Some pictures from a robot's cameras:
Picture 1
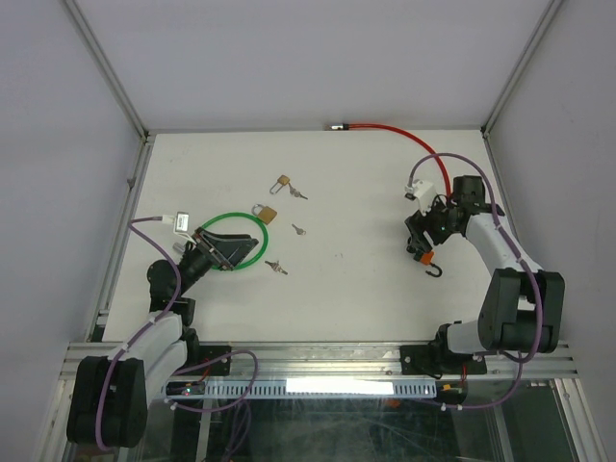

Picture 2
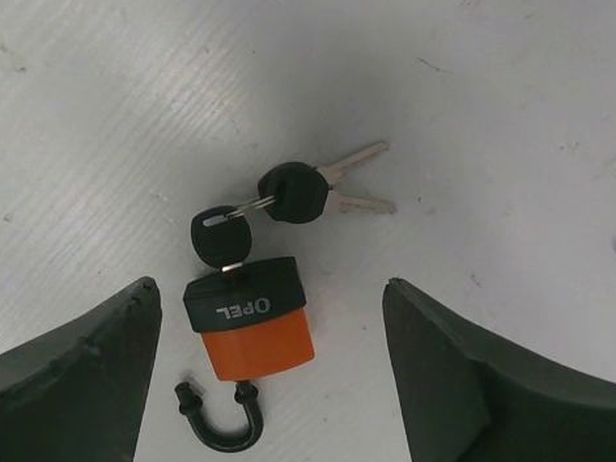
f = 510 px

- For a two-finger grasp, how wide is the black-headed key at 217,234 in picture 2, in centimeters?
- Around 2.2 cm.
